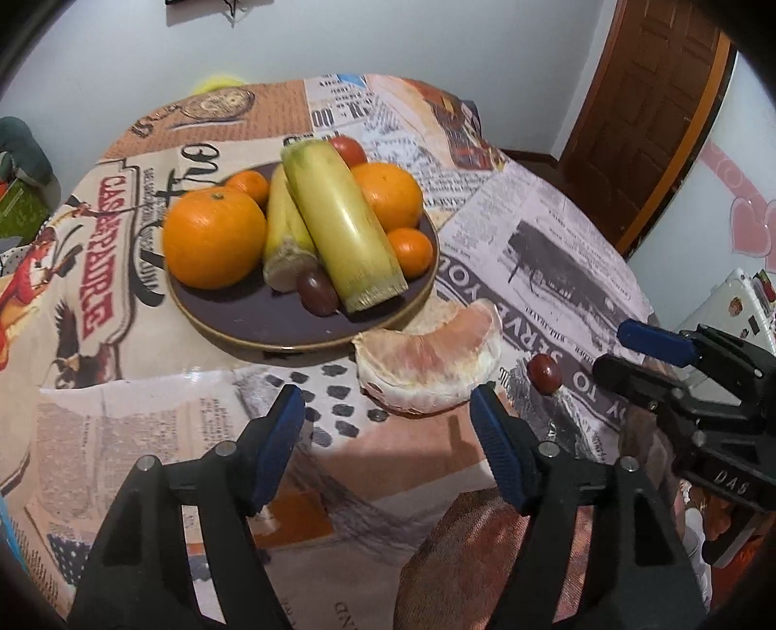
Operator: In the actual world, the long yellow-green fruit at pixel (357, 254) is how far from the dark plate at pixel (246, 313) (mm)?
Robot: 73 mm
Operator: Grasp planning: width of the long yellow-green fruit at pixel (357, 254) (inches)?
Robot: 1.4 in
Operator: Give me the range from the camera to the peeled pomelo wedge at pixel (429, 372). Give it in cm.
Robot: 14.5 cm
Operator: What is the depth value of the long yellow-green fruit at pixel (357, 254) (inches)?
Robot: 5.8 in
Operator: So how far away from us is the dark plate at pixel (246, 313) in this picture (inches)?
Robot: 6.2 in
